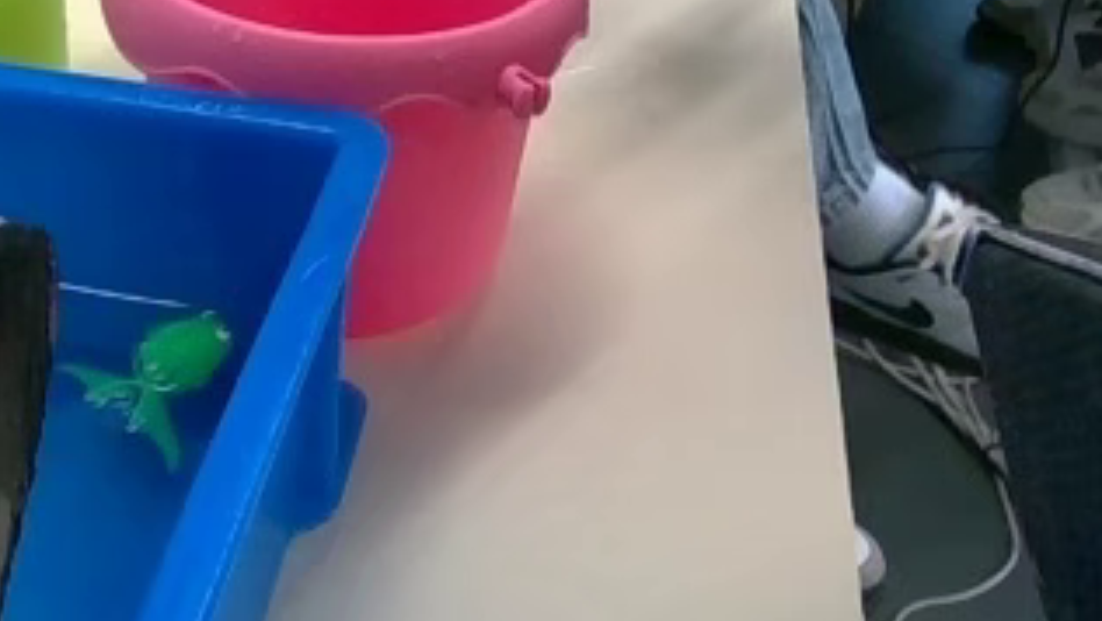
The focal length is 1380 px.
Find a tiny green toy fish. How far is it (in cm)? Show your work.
Position in the image: (183, 350)
Endpoints: (126, 411), (208, 311)
Size in pixels = √((208 − 126)² + (411 − 311)²) = 129 px
Physical size ≈ 2.9 cm
Depth = focal length × physical size / size in pixels = 1380 × 2.9 / 129 = 31.0 cm
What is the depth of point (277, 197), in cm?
28.4
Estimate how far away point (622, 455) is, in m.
0.336
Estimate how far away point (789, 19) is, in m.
0.461
